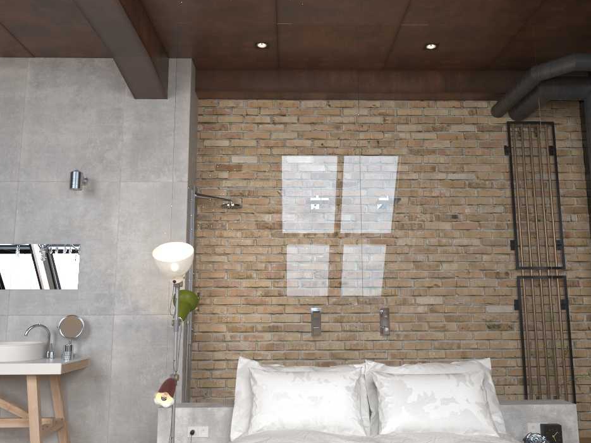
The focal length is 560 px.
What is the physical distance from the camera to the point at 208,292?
408cm

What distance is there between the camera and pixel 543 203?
4209 mm

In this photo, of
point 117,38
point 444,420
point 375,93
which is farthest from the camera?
point 375,93

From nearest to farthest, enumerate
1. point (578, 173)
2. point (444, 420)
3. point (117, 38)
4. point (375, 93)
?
point (444, 420), point (117, 38), point (375, 93), point (578, 173)

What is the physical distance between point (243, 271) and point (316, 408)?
3.86ft

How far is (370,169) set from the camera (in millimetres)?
4237

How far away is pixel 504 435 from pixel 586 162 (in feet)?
9.97

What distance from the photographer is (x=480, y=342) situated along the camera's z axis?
4.05m

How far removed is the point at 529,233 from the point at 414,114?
49.0 inches

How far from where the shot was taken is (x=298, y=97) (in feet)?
14.2

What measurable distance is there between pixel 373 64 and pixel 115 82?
2.29m

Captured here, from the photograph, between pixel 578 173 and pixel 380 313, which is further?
pixel 578 173

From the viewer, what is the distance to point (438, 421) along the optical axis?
3332mm

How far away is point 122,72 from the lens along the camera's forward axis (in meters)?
4.54

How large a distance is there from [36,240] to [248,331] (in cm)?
208

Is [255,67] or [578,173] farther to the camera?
[578,173]

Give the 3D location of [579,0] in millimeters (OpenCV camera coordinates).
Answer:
(2083, -1620, 4067)

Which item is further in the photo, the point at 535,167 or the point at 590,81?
the point at 590,81

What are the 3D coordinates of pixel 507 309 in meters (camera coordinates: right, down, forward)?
(1.55, 0.65, 4.08)

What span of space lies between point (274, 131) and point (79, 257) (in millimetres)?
1984

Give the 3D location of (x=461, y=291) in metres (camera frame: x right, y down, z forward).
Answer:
(1.22, 0.51, 4.10)

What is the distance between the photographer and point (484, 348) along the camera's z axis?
4040 mm

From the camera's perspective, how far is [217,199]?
165 inches
